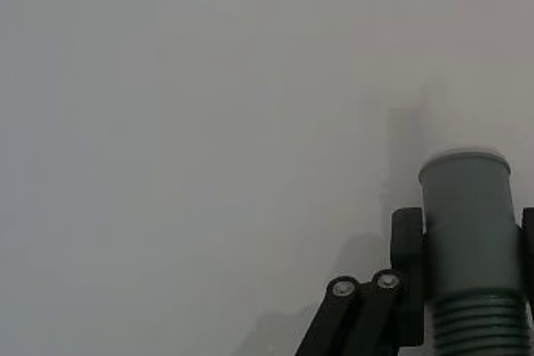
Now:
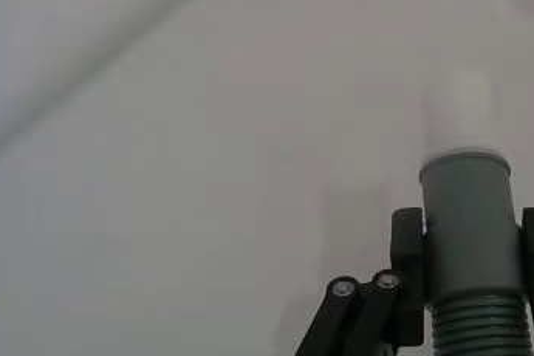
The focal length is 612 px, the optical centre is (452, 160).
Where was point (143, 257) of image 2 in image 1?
[27, 152]
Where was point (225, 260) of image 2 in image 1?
[131, 159]
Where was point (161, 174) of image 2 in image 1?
[56, 55]
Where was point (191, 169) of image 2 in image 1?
[93, 51]
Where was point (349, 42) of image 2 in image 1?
out of view
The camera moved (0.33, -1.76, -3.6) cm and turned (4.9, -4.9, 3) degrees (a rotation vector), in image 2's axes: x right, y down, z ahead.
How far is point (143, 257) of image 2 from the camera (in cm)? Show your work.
Match in image 1: (27, 152)
Lens distortion: too large to triangulate
Estimated depth ≈ 24.6 cm
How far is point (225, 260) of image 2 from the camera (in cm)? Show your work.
Match in image 1: (131, 159)
Lens distortion: small
Corrected for the turn = (131, 159) rotated by (-4.9, 4.9, -3) degrees = (195, 225)
Parallax in y = 225 - 260 = -35 px
Pixels from centre = 225 - 160 = 65 px
Depth = (focal length × move down - pixels from centre × move ahead) / parallax = (612 × (-1.76) - 65 × (-3.6)) / (-35) = (-1077.12 - (-234)) / (-35) = -843.12 / (-35) = 24.1 cm
